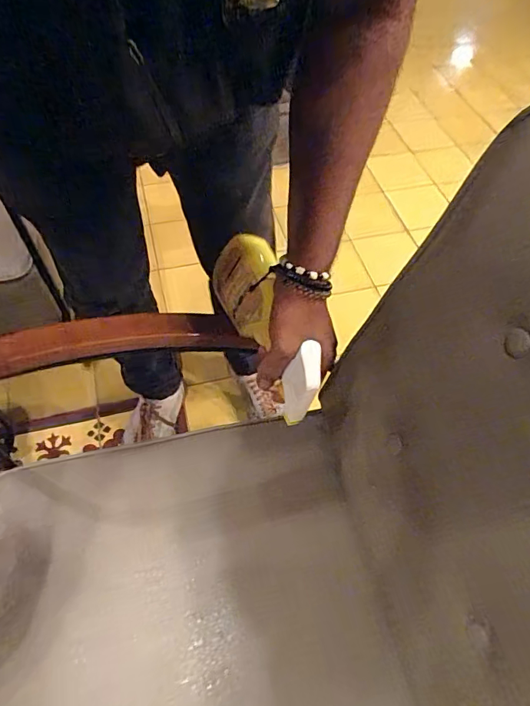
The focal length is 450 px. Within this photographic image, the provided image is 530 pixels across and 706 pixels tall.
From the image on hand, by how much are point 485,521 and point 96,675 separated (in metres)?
0.483

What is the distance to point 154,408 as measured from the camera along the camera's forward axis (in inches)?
38.91

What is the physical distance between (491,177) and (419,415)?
25.3cm

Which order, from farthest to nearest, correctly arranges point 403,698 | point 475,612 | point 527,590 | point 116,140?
point 116,140 > point 403,698 > point 475,612 > point 527,590

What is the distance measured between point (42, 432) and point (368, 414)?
0.792m

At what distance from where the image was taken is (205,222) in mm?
701

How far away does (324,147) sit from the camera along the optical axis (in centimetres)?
39.0

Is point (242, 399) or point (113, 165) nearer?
point (113, 165)

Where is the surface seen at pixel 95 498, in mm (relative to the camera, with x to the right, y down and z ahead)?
(-249, 214, 662)

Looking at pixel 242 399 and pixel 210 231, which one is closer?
pixel 210 231

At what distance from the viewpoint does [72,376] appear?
111.0 centimetres

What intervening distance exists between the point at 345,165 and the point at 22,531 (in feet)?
2.039

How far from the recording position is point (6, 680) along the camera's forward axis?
1.708 feet

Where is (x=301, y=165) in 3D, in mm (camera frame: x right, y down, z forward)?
(33, -169, 406)

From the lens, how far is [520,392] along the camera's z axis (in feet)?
1.259

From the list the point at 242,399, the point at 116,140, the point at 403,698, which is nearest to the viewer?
the point at 403,698

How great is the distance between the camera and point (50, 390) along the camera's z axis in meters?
1.094

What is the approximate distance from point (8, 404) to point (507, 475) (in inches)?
41.16

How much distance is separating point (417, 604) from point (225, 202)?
0.579 meters

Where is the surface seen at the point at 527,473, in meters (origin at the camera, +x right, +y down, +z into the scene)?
(0.225, 0.103, 0.385)

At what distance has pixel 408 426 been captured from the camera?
52.5 cm

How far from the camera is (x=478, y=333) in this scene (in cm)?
42.3

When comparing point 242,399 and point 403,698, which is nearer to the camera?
point 403,698
